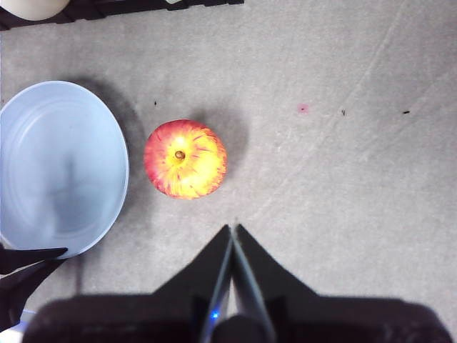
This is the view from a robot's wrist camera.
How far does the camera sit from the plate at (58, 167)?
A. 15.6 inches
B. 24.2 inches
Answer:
A
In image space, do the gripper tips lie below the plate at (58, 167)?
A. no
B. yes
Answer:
B
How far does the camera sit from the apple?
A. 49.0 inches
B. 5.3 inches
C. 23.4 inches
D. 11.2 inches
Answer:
D
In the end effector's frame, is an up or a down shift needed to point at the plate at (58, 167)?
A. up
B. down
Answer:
B
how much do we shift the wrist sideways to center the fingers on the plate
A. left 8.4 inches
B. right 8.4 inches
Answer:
A
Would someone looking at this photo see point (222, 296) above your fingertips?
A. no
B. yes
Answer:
A
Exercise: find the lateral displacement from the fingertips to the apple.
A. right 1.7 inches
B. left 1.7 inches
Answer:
B
